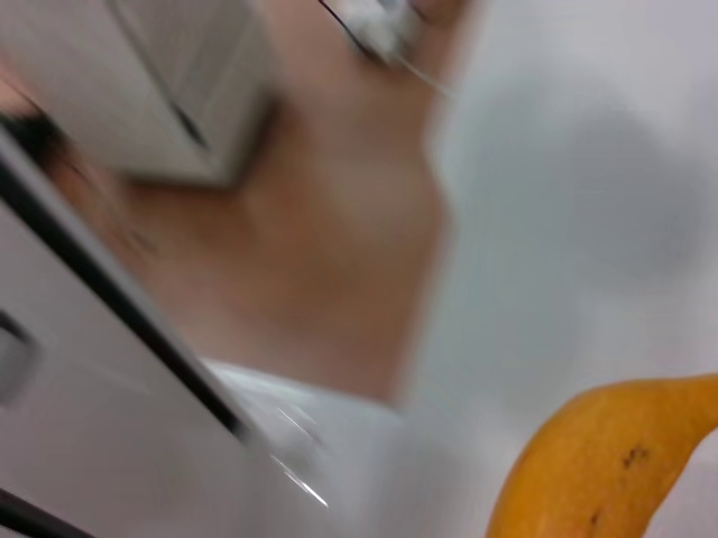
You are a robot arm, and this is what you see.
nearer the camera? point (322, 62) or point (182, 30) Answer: point (182, 30)
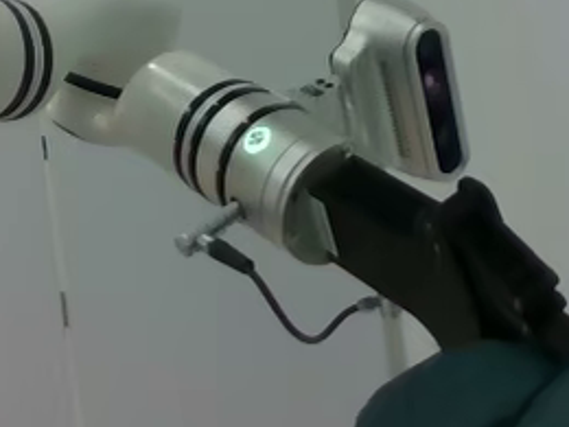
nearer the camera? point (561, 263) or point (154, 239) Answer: point (561, 263)
